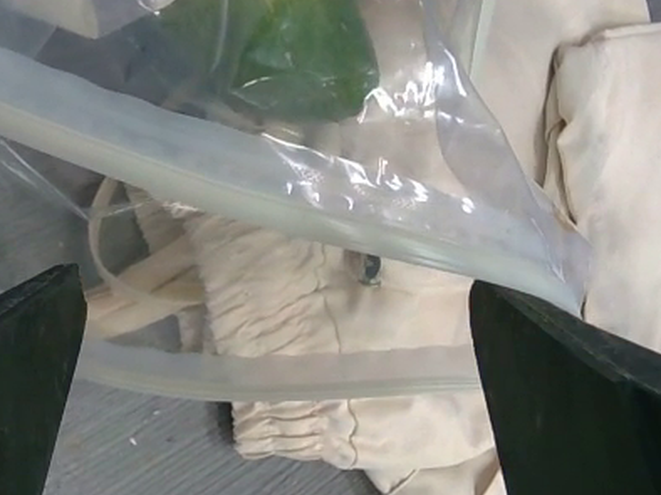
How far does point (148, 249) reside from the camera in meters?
0.23

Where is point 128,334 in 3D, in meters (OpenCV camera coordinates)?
(-0.075, 0.032, 0.242)

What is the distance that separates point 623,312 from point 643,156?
8.8 centimetres

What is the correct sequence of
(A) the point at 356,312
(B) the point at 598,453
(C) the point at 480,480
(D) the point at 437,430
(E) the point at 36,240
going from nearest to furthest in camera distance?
(B) the point at 598,453, (E) the point at 36,240, (A) the point at 356,312, (D) the point at 437,430, (C) the point at 480,480

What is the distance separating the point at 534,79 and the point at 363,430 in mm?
188

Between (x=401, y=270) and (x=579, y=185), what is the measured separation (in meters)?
0.13

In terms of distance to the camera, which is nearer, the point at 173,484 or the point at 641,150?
the point at 173,484

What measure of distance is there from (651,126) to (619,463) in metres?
0.33

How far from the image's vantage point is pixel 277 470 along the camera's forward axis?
0.918ft

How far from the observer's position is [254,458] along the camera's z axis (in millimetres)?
261

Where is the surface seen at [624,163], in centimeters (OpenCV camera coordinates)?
(15.6, -4.5, 35.8)

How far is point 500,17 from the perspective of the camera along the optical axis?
1.023ft

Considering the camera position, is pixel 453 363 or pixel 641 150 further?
pixel 641 150

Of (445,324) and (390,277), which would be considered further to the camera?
(445,324)

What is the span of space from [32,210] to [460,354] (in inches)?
5.93

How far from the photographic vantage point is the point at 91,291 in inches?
8.93

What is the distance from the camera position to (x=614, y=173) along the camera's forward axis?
13.91 inches

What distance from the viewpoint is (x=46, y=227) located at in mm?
226

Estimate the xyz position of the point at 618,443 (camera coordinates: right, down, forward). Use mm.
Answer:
(37, 25, 88)

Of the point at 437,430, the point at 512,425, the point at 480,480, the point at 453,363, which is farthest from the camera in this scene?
the point at 480,480

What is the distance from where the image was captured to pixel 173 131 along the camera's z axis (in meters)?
0.12

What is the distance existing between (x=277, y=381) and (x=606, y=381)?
0.10m

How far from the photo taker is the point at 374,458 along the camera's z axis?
0.27 m
